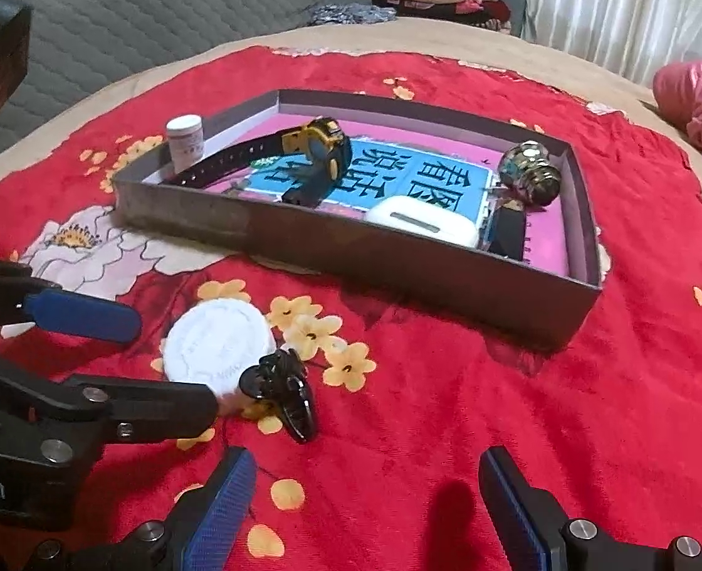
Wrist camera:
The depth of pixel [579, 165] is 0.257 metres.
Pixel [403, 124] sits 0.355 metres from the camera.
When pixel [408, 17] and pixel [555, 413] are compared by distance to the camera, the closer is pixel [555, 413].
